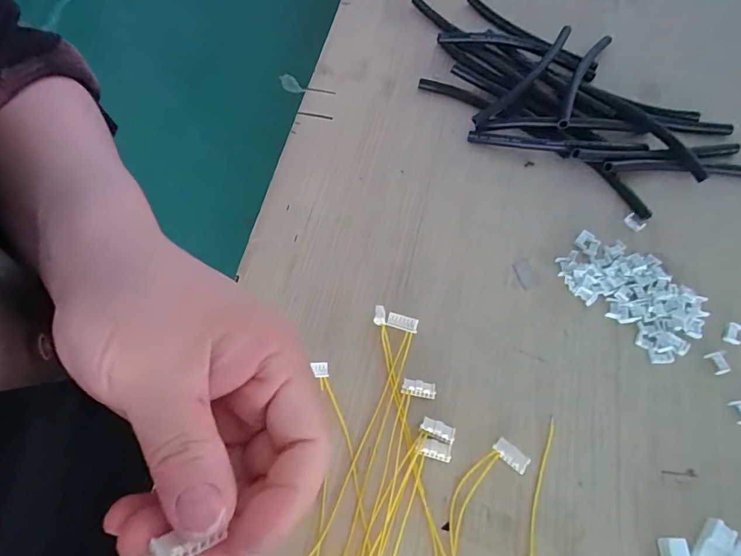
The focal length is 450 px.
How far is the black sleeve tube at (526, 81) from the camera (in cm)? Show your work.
Edge pixels: (570, 33), (475, 128)
Actual span ≈ 11.0 cm
Apparent span = √((570 - 475)² + (128 - 33)²) = 134 px
Distance = focal length · actual span / apparent span = 450 · 11.0 / 134 = 36.9 cm
